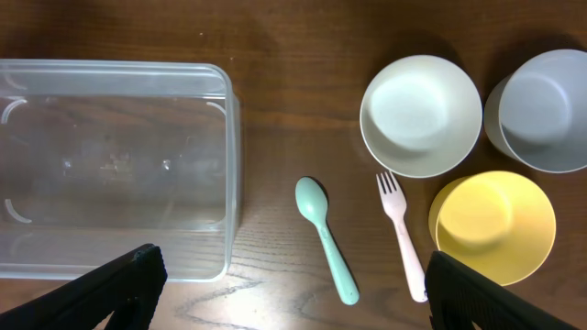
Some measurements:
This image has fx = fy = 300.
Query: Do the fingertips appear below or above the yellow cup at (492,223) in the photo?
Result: Below
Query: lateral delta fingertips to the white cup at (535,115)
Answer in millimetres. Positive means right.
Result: 272
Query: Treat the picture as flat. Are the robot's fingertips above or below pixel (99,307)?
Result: Above
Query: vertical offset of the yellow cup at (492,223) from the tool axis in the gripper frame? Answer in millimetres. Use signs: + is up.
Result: -132
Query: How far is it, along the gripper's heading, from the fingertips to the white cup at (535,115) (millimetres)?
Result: 253
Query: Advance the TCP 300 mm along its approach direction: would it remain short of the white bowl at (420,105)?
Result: No
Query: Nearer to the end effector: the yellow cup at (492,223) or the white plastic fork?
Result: white plastic fork
